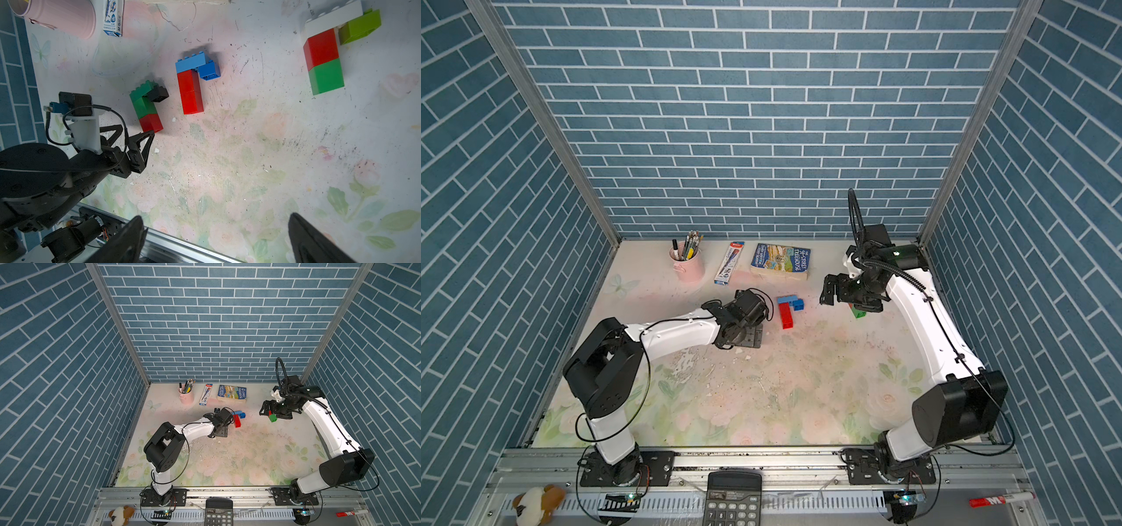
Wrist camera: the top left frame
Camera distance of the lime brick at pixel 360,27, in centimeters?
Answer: about 19.5cm
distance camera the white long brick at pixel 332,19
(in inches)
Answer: about 8.0in
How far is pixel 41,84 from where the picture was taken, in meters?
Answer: about 0.528m
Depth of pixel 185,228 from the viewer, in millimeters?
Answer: about 393mm
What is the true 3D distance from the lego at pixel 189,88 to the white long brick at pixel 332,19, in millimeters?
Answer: about 236mm
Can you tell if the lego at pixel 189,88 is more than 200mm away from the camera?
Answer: yes
